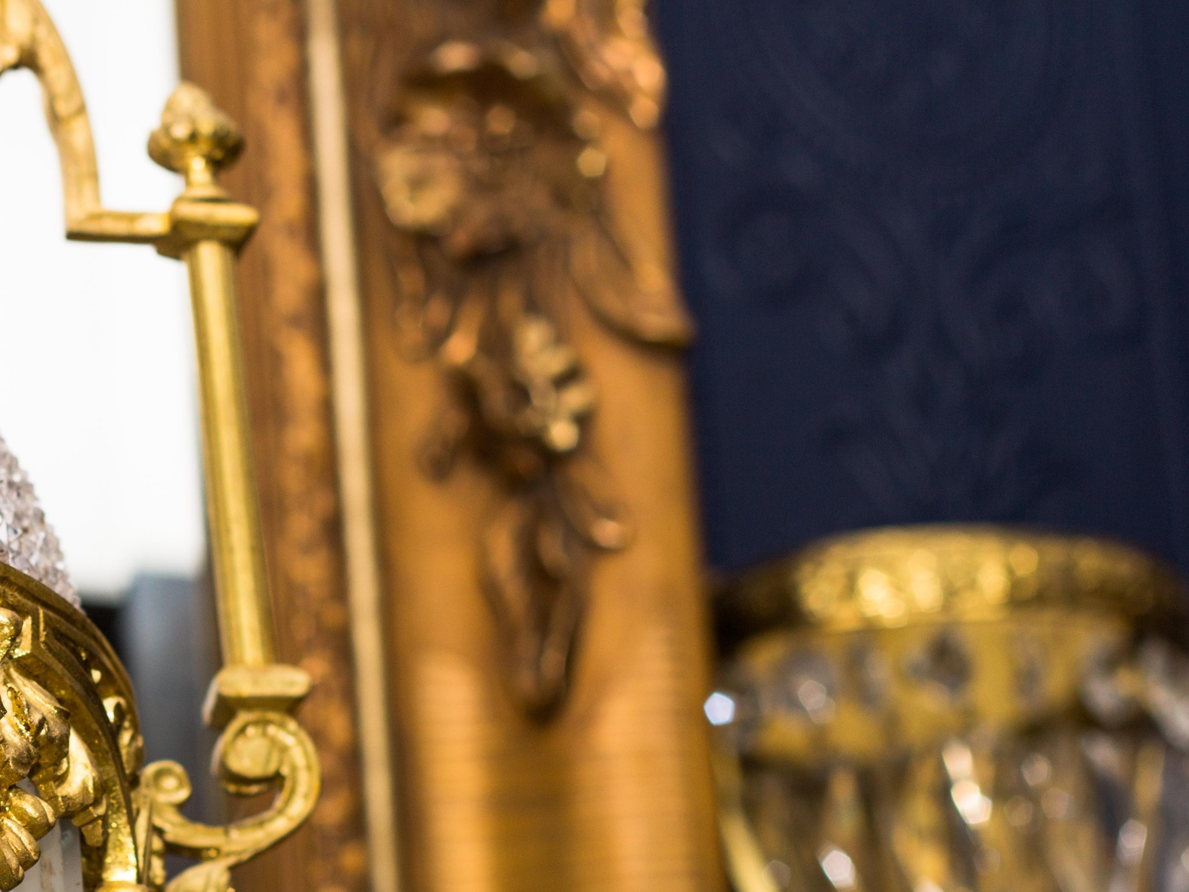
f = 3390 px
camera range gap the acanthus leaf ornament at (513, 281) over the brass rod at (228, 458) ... 203 millimetres
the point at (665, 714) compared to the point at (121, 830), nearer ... the point at (121, 830)
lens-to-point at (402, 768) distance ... 1047 millimetres
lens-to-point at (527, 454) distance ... 1062 millimetres
